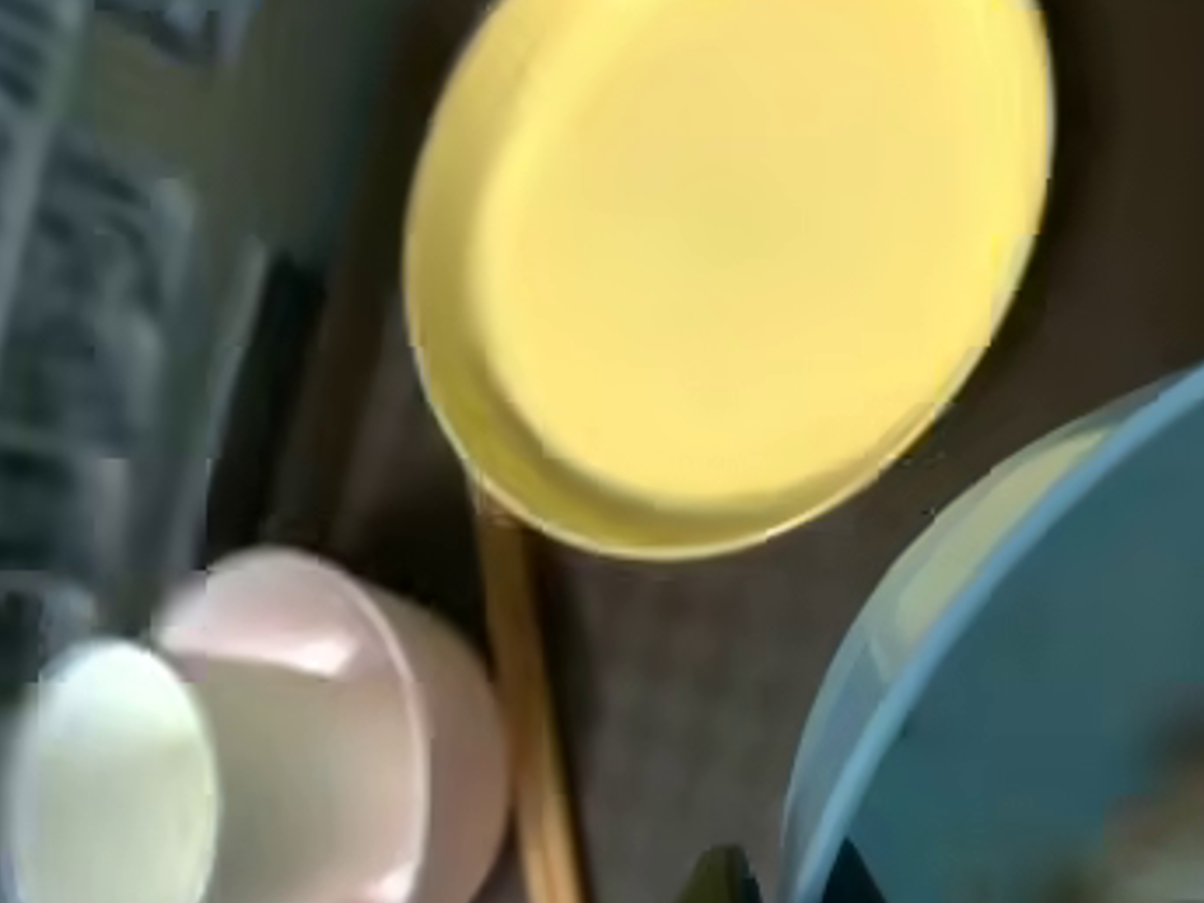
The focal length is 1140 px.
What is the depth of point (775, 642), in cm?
28.0
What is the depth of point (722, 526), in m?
0.279
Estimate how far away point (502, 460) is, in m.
0.307
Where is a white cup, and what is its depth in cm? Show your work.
Position in the image: (113, 813)
Edges: (5, 812), (421, 812)
Size in pixels = 421 - 5 = 416 px
Actual size ~ 9.9 cm
Depth = focal length * actual size / size in pixels = 1140 * 9.9 / 416 = 27.1 cm
